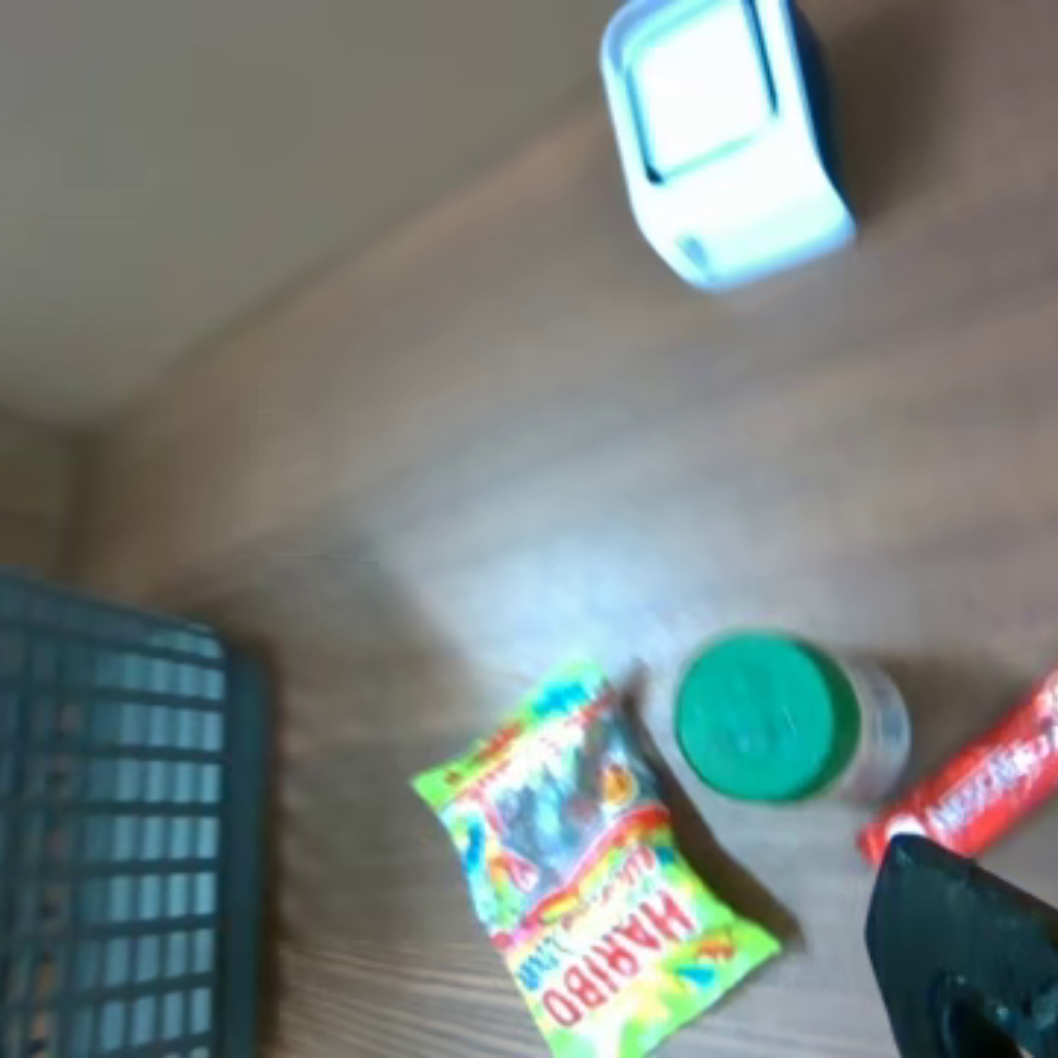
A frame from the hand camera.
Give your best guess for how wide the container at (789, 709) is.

6 centimetres.

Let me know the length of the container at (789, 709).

9 centimetres.

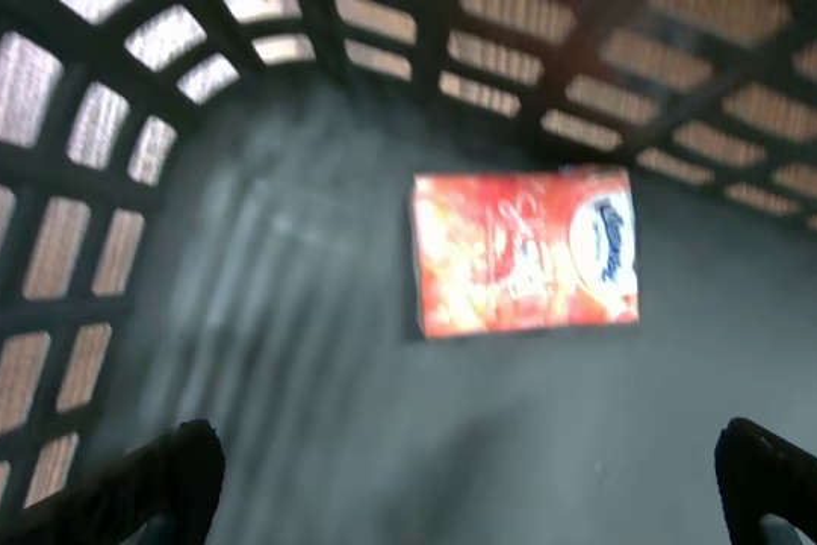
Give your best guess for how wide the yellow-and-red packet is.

5 centimetres.

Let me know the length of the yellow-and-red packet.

7 centimetres.

